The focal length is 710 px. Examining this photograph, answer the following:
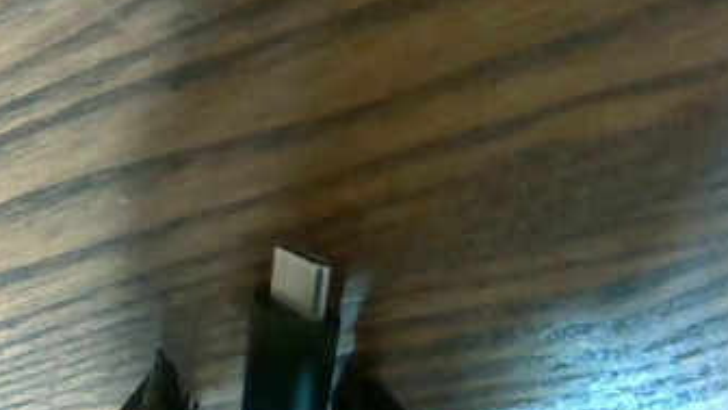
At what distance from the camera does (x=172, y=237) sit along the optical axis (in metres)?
0.092

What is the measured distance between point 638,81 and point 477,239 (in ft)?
0.082

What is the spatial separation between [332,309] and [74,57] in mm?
46

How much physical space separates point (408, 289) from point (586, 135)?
1.12 inches

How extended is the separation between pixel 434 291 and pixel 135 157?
1.63 inches

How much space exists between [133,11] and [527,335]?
0.062 metres

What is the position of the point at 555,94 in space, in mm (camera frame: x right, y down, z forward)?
(21, -12, 78)

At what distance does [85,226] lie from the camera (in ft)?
0.304

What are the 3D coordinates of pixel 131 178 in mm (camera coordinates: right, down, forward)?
(-30, -3, 89)

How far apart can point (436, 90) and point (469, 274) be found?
0.024m

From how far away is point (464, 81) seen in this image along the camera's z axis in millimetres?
79

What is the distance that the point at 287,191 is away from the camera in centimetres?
8.7

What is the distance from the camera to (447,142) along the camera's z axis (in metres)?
0.082

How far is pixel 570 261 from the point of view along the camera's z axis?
0.087 meters

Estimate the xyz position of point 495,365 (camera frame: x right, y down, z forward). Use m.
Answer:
(0.016, 0.020, 0.094)

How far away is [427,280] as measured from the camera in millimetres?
90

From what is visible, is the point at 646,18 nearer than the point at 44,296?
Yes

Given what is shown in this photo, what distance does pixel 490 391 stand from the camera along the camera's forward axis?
9.6cm

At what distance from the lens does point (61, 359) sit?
0.337ft
